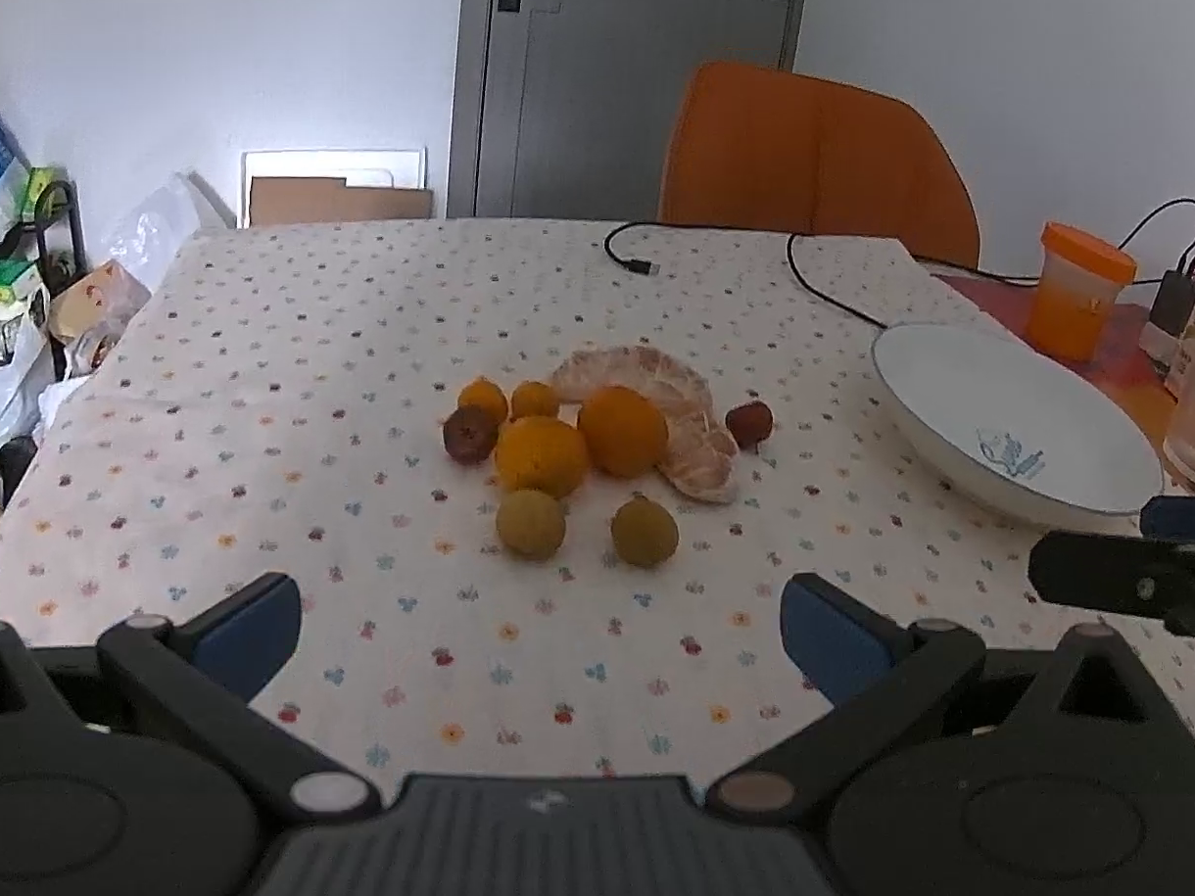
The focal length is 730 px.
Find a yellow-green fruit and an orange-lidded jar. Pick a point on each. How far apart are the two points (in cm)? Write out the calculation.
Yellow-green fruit: at (532, 528), depth ≈ 28.4 cm
Orange-lidded jar: at (1087, 271), depth ≈ 51.6 cm
Gap across the image ≈ 52.1 cm
Depth gap = 51.6 - 28.4 = 23.2 cm
Straight-line distance = sqrt(gap across the image^2 + depth gap^2) = sqrt(52.1^2 + 23.2^2) = 57.0 cm
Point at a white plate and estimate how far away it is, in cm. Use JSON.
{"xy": [1005, 421], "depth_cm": 41.7}
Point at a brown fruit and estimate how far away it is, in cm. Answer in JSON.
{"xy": [466, 430], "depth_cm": 33.3}
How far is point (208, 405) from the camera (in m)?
0.355
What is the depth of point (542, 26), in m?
1.624
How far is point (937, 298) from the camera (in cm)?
61.9
